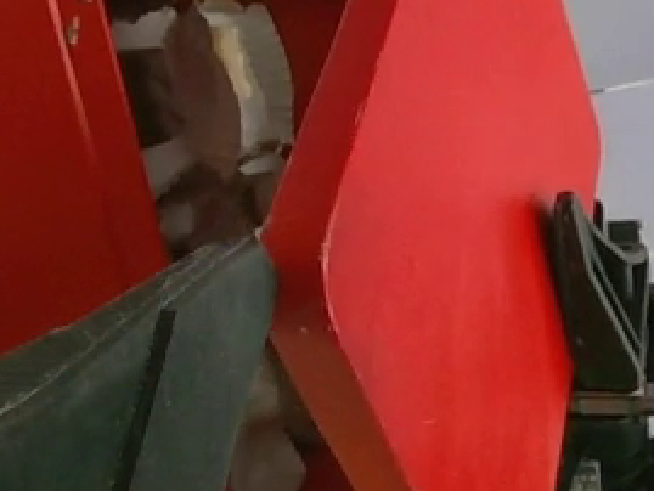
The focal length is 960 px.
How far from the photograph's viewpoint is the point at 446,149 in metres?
0.235

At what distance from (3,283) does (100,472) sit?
0.155 m

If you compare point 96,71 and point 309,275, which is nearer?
point 309,275

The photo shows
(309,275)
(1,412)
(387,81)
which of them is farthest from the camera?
(387,81)

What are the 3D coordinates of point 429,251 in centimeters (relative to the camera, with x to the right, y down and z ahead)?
(2.4, 0.1, 22.0)

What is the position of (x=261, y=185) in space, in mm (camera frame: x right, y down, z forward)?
(-27, -27, 431)

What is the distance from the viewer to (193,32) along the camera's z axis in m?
0.391

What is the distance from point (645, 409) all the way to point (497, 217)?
13.4 centimetres

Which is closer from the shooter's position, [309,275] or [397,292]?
[309,275]

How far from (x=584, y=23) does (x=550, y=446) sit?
1.773 feet

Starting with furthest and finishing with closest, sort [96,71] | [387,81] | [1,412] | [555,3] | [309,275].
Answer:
[555,3] > [96,71] > [387,81] > [309,275] > [1,412]

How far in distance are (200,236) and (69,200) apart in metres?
0.128

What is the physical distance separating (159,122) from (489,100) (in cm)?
13.0

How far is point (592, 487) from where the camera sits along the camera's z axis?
0.407 meters

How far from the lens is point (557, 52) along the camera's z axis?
1.209 feet

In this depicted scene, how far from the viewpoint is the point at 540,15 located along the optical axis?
345 millimetres

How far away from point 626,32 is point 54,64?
2.203 feet

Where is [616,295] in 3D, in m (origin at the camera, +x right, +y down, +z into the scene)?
(0.119, 0.021, 0.384)

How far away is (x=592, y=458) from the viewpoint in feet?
1.314

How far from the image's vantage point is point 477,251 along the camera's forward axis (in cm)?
25.6

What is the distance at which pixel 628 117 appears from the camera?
93.1 cm

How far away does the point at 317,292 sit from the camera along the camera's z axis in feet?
0.548

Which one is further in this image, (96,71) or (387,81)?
(96,71)
